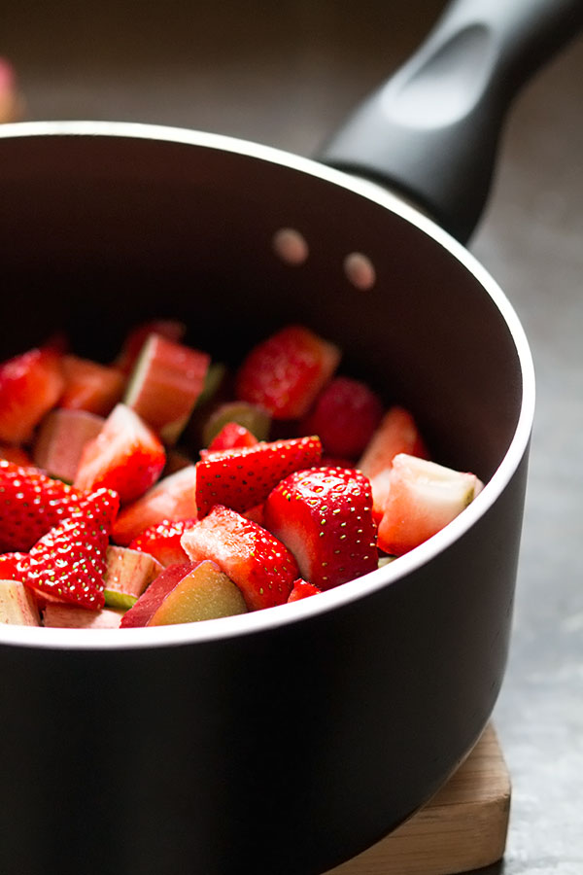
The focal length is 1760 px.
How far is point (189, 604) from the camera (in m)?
0.382
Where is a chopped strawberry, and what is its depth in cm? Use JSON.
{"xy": [251, 472], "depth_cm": 42.9}
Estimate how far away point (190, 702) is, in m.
0.327
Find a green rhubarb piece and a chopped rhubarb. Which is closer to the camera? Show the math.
Green rhubarb piece: at (237, 416), depth ≈ 48.6 cm
Chopped rhubarb: at (187, 597), depth ≈ 38.2 cm
Comparison: 38.2 < 48.6
Closer to the camera: chopped rhubarb
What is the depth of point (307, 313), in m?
0.485
